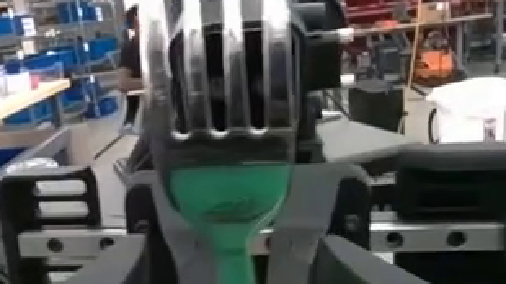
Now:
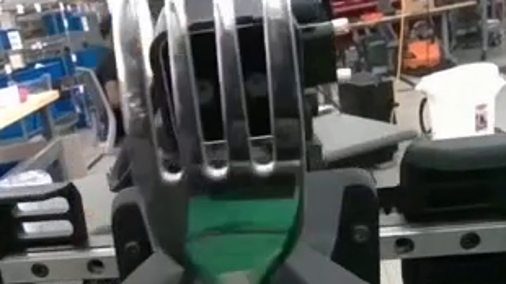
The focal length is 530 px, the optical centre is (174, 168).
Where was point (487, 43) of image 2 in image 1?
[501, 56]
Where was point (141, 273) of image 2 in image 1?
on the gripper
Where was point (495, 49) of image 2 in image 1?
out of view
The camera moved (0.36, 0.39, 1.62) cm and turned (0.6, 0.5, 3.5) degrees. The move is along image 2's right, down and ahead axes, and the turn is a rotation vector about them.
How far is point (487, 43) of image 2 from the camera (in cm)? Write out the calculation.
In image 1: (501, 56)
Lens distortion: small
Without the rotation = (501, 56) rotated by (-0.6, -0.5, -3.5) degrees = (487, 43)
Parallax in x = 487 - 487 = 0 px, too small to triangulate
Depth ≈ 533.2 cm
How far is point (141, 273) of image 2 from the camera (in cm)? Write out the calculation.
In image 1: it moves with the camera, so can't triangulate
Depth ≈ 8.6 cm
